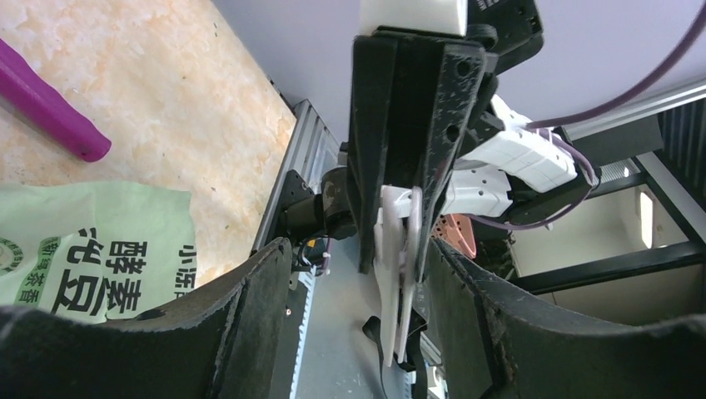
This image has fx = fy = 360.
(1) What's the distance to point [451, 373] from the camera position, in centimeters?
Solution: Around 11.0 cm
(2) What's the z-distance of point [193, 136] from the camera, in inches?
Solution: Around 17.0 in
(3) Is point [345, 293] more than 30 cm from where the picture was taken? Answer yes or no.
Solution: Yes
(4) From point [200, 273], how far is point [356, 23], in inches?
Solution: Around 19.7 in
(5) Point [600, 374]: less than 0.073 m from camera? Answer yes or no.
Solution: Yes
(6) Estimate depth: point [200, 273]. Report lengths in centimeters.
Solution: Around 37.9 cm
